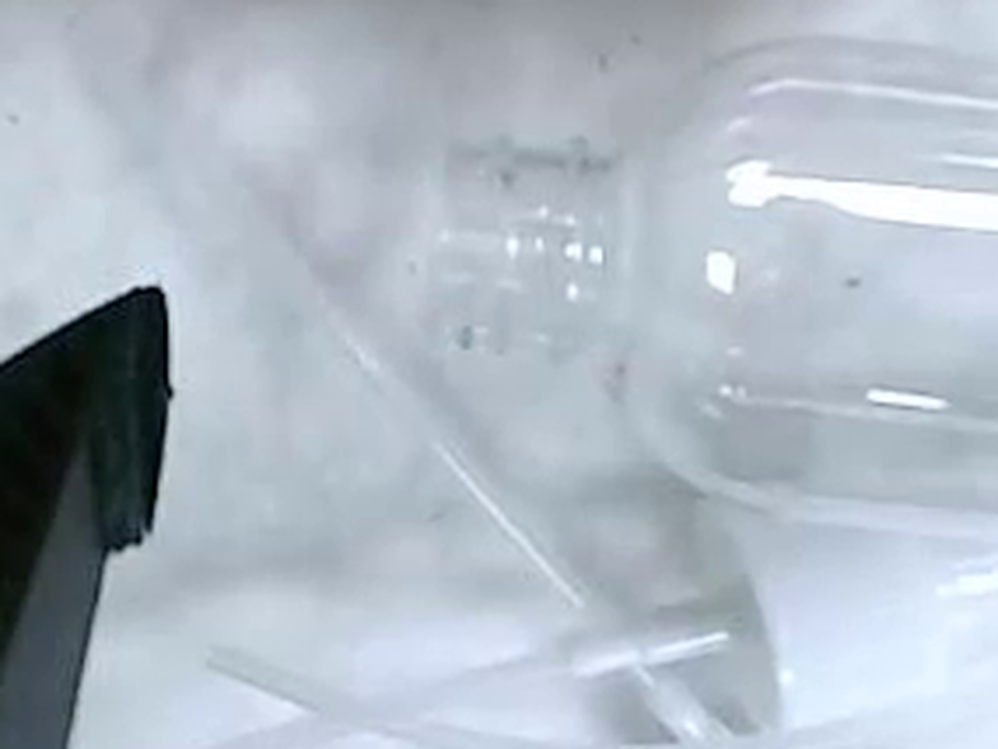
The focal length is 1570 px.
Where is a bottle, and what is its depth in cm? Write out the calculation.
Pixel: (908, 288)
Edges: (893, 526), (921, 51)
Size in pixels = sqrt((921 - 893)**2 + (526 - 51)**2) = 476 px
Actual size ~ 5.0 cm
Depth = focal length * actual size / size in pixels = 1570 * 5.0 / 476 = 16.5 cm
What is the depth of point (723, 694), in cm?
17.3
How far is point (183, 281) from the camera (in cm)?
16.4
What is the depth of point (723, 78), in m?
0.156
